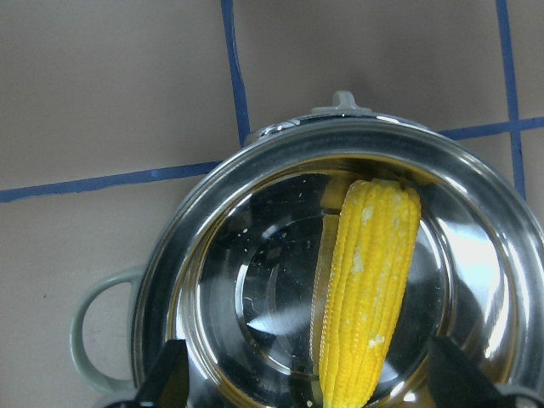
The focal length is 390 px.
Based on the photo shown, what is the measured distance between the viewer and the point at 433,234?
11.01 inches

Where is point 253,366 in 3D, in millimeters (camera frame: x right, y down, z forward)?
(-15, 118, 289)

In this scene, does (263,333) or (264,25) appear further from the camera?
(264,25)

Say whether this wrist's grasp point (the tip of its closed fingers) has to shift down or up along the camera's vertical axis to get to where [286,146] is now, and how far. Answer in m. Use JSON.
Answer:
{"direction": "up", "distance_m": 0.088}

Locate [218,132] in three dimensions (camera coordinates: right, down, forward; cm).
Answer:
(-4.7, -6.2, 33.0)

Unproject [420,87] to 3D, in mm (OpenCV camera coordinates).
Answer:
(127, -103, 342)

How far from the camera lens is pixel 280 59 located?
331 mm

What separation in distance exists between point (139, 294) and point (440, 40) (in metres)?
0.32

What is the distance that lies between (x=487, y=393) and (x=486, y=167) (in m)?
0.14

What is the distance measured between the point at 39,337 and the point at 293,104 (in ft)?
0.95

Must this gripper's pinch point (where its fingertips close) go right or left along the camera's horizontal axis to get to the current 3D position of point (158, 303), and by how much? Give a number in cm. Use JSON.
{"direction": "left", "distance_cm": 7.3}

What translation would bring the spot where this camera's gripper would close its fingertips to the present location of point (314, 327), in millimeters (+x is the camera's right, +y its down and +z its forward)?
(18, 35, 139)

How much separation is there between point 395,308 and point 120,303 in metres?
0.22

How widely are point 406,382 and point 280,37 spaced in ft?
0.95

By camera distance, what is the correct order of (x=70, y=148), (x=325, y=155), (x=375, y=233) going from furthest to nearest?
(x=70, y=148), (x=375, y=233), (x=325, y=155)

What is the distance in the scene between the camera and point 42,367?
33.0cm

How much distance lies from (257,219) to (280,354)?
10.5 centimetres

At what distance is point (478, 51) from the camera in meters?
0.34

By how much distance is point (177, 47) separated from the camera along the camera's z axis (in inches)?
12.71

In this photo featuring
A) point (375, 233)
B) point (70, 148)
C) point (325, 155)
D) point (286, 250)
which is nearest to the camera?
point (325, 155)

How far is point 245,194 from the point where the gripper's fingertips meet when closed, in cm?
8.6

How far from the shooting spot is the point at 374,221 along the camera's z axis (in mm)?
249

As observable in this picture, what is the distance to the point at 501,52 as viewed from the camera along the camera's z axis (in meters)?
0.35

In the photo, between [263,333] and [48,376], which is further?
[48,376]

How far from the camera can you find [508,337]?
23.6 centimetres

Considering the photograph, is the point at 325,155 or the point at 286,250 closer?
the point at 325,155

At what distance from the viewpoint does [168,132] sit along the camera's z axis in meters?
0.33
